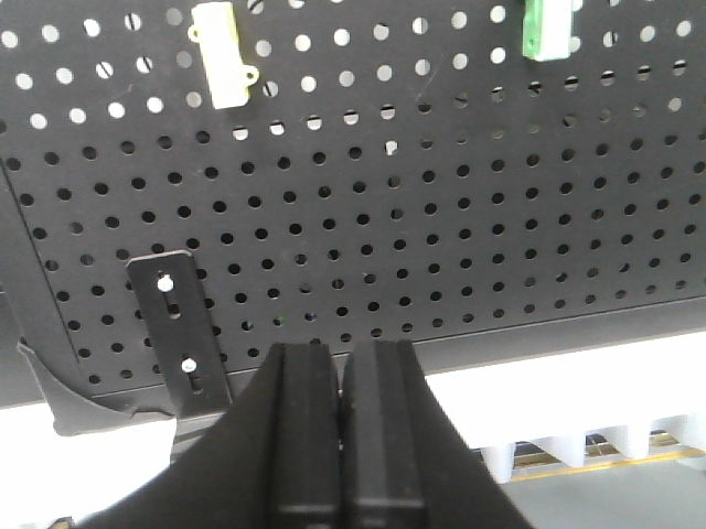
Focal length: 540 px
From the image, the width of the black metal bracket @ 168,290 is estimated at 30 mm.
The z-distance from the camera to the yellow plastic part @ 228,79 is 206 mm.
